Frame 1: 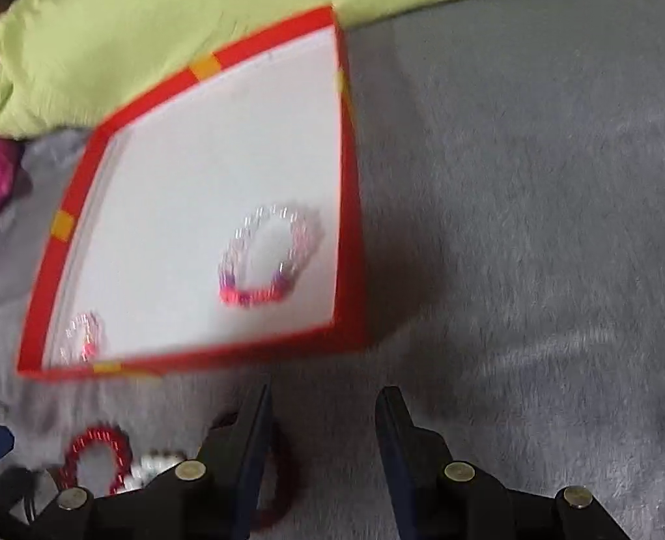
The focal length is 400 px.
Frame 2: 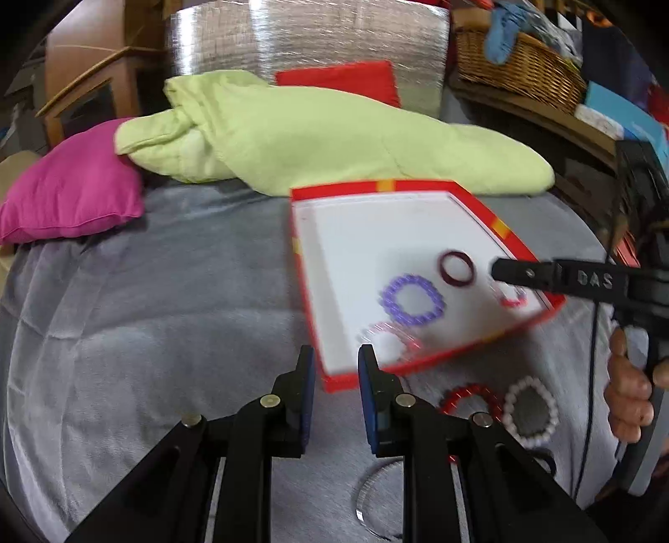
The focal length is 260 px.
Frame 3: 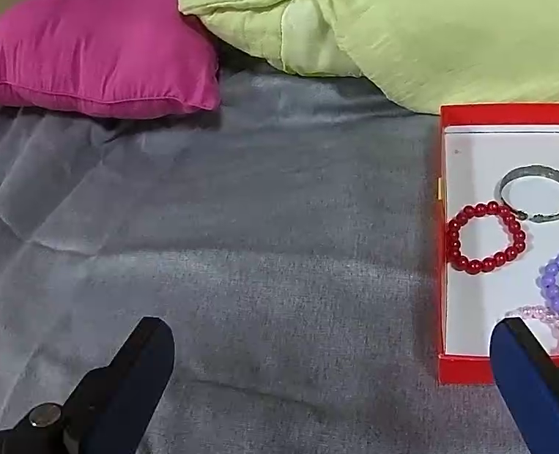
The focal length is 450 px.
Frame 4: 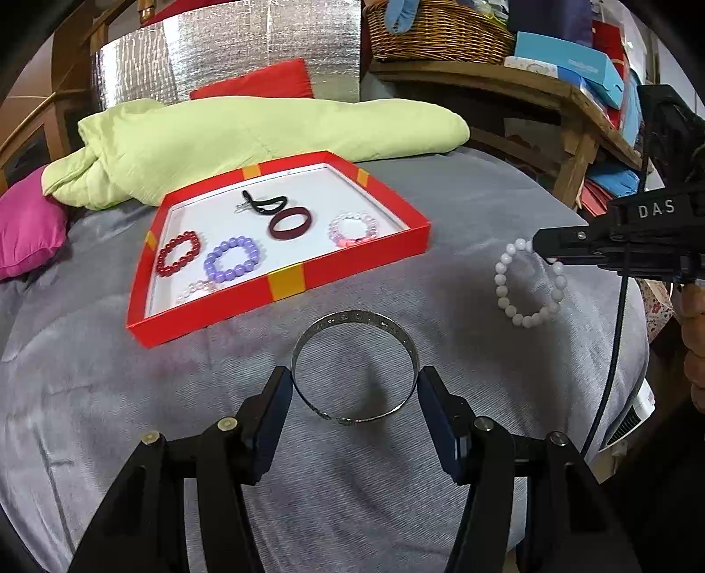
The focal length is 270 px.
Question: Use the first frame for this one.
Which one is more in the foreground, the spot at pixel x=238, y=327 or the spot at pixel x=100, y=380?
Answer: The spot at pixel x=238, y=327.

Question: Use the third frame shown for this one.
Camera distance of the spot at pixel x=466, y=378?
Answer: ~218 mm.

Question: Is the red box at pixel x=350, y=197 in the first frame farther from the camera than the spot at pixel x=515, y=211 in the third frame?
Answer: No.

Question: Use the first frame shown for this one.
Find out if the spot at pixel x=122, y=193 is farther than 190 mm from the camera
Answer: Yes.

